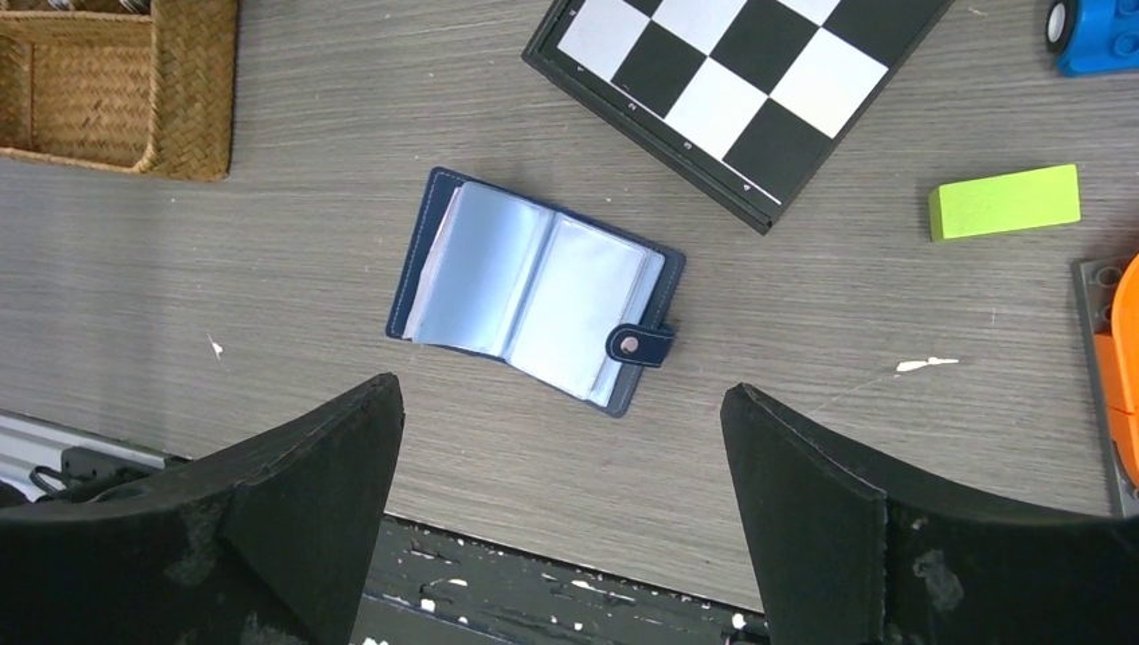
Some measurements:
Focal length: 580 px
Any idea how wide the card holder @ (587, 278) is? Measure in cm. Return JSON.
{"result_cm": 9.9}
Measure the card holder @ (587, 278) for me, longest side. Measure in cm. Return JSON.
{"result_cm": 15.4}
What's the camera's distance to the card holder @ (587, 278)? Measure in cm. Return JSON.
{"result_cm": 33.7}
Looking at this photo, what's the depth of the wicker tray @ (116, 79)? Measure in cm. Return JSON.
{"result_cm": 48.1}
